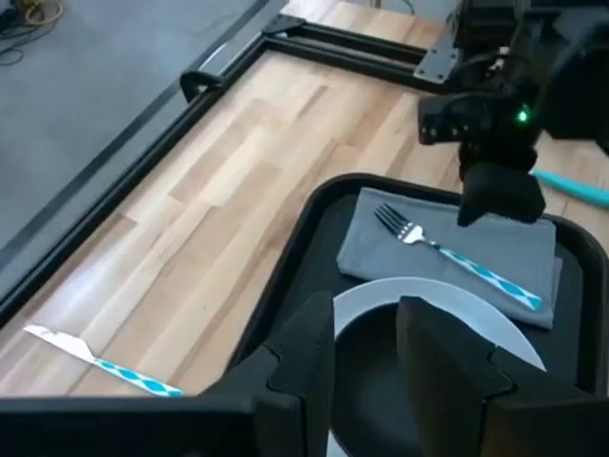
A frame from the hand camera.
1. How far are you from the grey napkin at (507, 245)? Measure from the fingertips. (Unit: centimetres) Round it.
42 cm.
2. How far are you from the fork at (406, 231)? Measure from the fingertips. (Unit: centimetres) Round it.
41 cm.
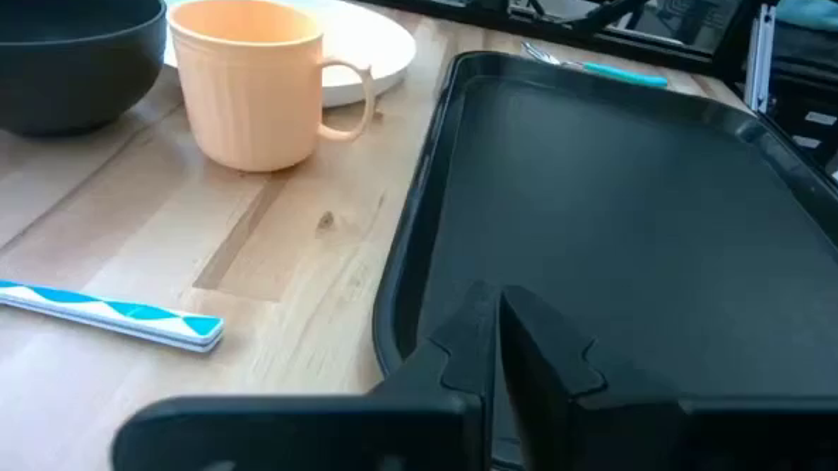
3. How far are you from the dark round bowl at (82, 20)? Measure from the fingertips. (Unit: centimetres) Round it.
38 cm.
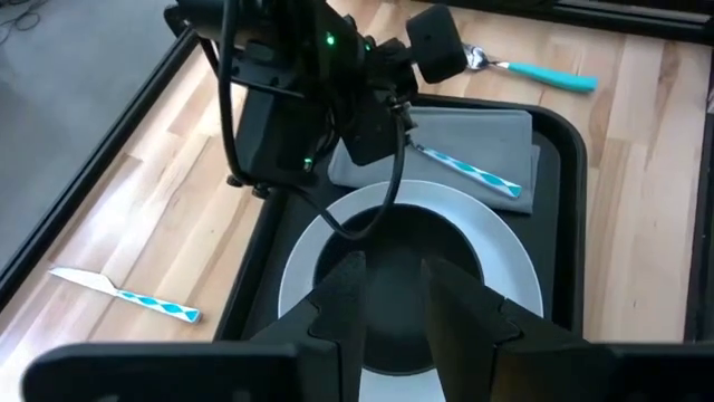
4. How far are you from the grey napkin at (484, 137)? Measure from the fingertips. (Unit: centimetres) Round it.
37 cm.
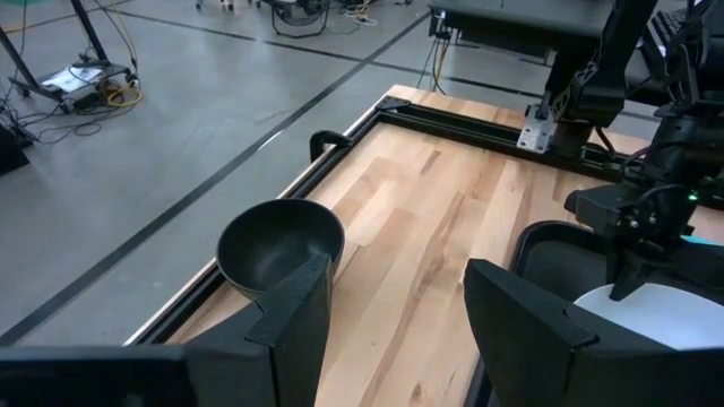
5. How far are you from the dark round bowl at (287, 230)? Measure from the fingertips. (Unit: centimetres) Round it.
40 cm.
